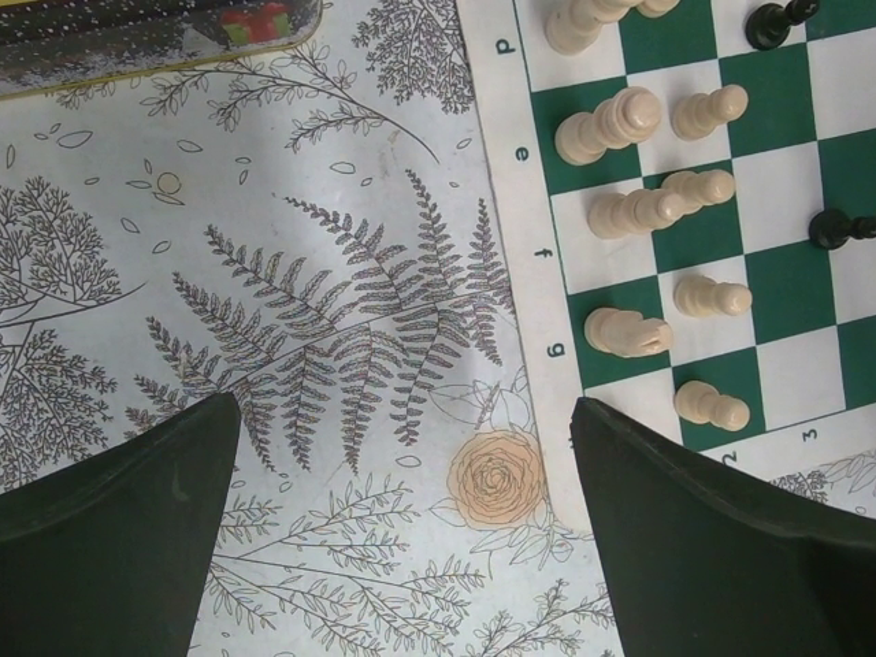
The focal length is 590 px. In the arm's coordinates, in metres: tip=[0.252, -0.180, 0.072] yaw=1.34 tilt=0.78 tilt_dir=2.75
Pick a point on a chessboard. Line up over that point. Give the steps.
Chessboard: pixel (854, 359)
Spot straight below the gripper: (381, 367)
Error right in the image: about 0.195 m
Error up in the image: about 0.000 m
Image right, in the arm's axes = (cos(yaw), sin(yaw)) = (cos(1.34), sin(1.34)) = (0.229, 0.973)
Image up, in the arm's axes = (-sin(yaw), cos(yaw)) = (-0.973, 0.229)
Move = error right * image right + error up * image up = 0.195 * (0.229, 0.973) + 0.000 * (-0.973, 0.229) = (0.045, 0.190) m
Target = tip + move = (0.252, -0.180) + (0.045, 0.190) = (0.297, 0.010) m
Distance to move = sqrt(0.045^2 + 0.190^2) = 0.195 m
Already lined up (within 0.02 m)? 0.195 >= 0.02, so no
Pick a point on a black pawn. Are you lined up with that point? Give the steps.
Black pawn: pixel (834, 229)
Spot straight below the gripper: (381, 367)
Error right in the image: about 0.174 m
Error up in the image: about 0.052 m
Image right, in the arm's axes = (cos(yaw), sin(yaw)) = (cos(1.34), sin(1.34)) = (0.229, 0.973)
Image up, in the arm's axes = (-sin(yaw), cos(yaw)) = (-0.973, 0.229)
Move = error right * image right + error up * image up = 0.174 * (0.229, 0.973) + 0.052 * (-0.973, 0.229) = (-0.011, 0.181) m
Target = tip + move = (0.252, -0.180) + (-0.011, 0.181) = (0.241, 0.001) m
Distance to move = sqrt((-0.011)^2 + 0.181^2) = 0.181 m
Lined up (within 0.02 m)? 0.181 >= 0.02, so no
